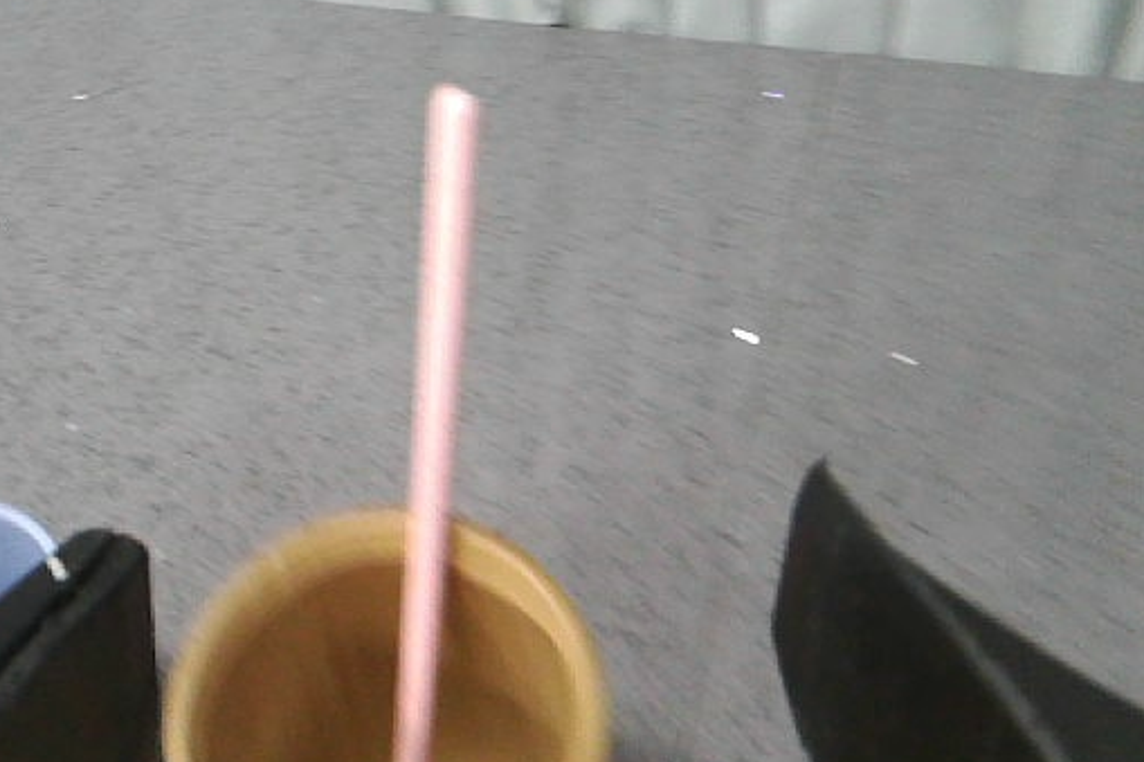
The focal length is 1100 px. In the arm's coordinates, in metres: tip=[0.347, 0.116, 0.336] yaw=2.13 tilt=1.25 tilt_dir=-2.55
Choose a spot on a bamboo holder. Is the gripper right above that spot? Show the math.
Bamboo holder: pixel (385, 697)
Spot straight below the gripper: below the picture
Offset right in the picture ≈ -0.033 m
Offset up in the picture ≈ 0.077 m
Picture right, in the arm's axes = (cos(yaw), sin(yaw)) = (cos(2.13), sin(2.13)) = (-0.531, 0.848)
Picture up, in the arm's axes = (-sin(yaw), cos(yaw)) = (-0.848, -0.531)
Move = offset right × picture right + offset up × picture up = -0.033 × (-0.531, 0.848) + 0.077 × (-0.848, -0.531) = (-0.048, -0.069) m
New position = tip + move = (0.347, 0.116) + (-0.048, -0.069) = (0.299, 0.047) m
Length of the move = √((-0.048)² + (-0.069)²) = 0.084 m
Lined up (within 0.02 m)? 0.084 ≥ 0.02, so no
